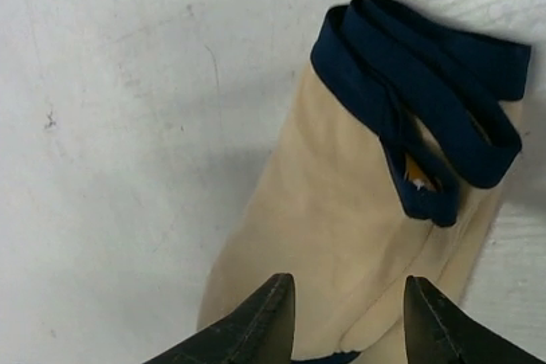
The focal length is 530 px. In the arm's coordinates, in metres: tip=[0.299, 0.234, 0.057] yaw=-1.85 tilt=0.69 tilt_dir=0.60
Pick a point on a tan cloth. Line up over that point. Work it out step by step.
Tan cloth: at (323, 220)
Where the gripper would land: (396, 230)
Error right in the picture: about -0.030 m
Error up in the picture: about -0.004 m
Picture right, in the arm's axes = (cos(yaw), sin(yaw)) = (cos(-1.85), sin(-1.85)) = (-0.276, -0.961)
Picture up, in the arm's axes = (-sin(yaw), cos(yaw)) = (0.961, -0.276)
Move = error right * picture right + error up * picture up = -0.030 * (-0.276, -0.961) + (-0.004) * (0.961, -0.276) = (0.004, 0.030) m
Goal = tip + move = (0.299, 0.234) + (0.004, 0.030) = (0.303, 0.264) m
Distance to move = sqrt(0.004^2 + 0.030^2) = 0.030 m
Lined up to begin with (within 0.02 m)? 0.030 >= 0.02, so no
